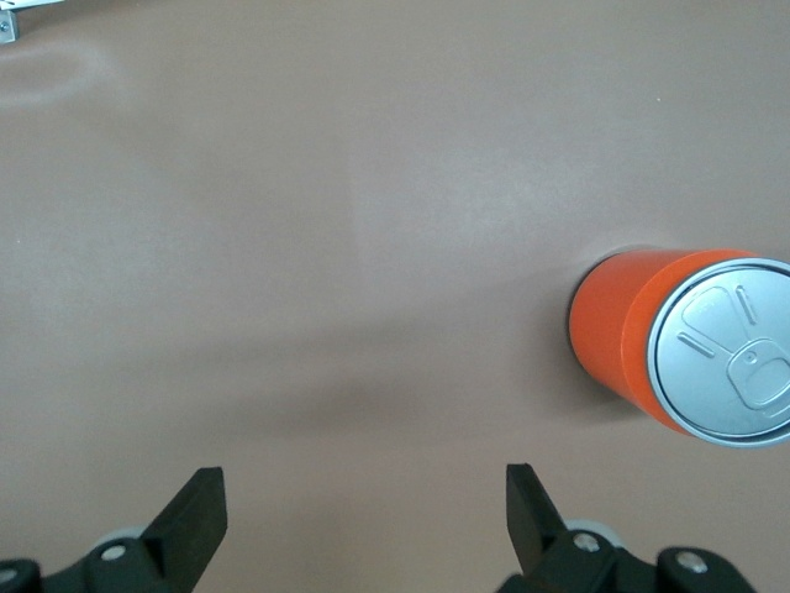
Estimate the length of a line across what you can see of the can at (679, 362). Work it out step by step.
Actual size ≈ 16.5 cm
Endpoints: (679, 251), (679, 430)
Apparent size = 430 - 251 = 179 px
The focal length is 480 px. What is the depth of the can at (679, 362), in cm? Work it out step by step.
Distance from the camera = focal length · actual size / apparent size = 480 · 16.5 / 179 = 44.2 cm
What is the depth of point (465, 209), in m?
0.605
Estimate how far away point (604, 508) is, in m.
0.636
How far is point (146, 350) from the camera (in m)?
0.650
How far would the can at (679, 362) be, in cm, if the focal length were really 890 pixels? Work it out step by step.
Distance from the camera = focal length · actual size / apparent size = 890 · 16.5 / 179 = 82.0 cm
